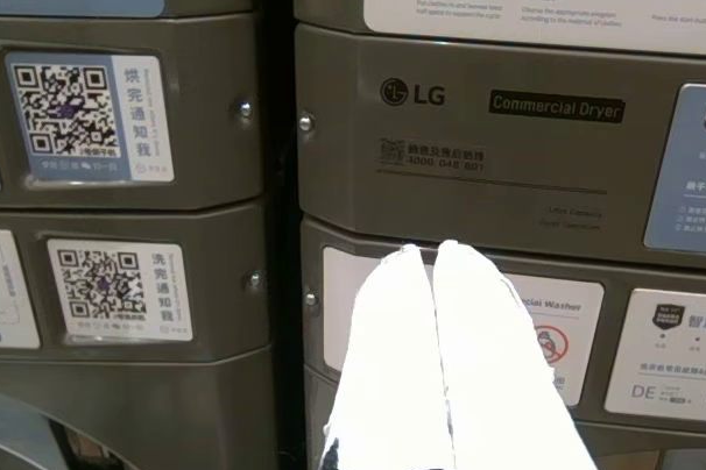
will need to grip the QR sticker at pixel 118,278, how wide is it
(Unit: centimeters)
9.7 centimetres.

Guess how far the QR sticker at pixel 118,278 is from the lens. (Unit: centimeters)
56.6 centimetres.

